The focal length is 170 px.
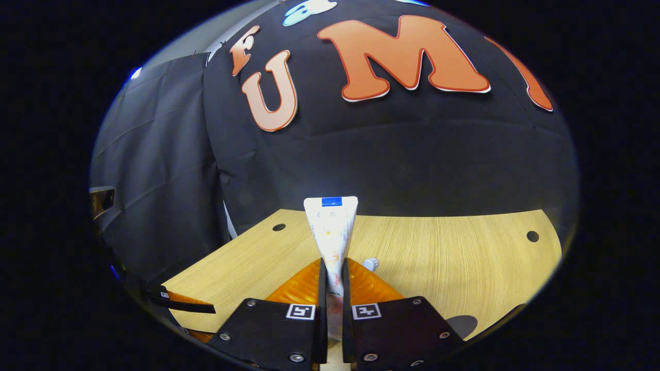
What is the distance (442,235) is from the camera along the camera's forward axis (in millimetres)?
314

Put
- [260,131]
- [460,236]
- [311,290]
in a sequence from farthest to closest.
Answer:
[260,131] > [460,236] > [311,290]

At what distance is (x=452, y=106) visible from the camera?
0.817ft

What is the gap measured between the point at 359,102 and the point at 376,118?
6.3 cm

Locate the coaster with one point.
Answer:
(461, 324)

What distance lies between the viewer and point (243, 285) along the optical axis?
0.298 metres

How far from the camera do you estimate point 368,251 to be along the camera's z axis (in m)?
0.340

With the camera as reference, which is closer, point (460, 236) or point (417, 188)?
point (460, 236)

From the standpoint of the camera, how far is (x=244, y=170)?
0.726 m

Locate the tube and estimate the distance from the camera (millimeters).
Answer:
(331,229), 125 millimeters

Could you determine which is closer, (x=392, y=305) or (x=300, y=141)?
(x=392, y=305)

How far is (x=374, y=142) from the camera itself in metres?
0.407

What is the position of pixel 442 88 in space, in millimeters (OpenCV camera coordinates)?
(254, -260, 239)

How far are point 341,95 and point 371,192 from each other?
330 mm

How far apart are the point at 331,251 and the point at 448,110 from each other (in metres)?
0.398

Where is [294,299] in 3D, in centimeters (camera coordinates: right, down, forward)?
(-2.1, 7.4, 7.6)

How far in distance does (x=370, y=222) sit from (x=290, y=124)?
43.4 centimetres

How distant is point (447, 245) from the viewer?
0.275m

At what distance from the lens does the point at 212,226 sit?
0.784 metres
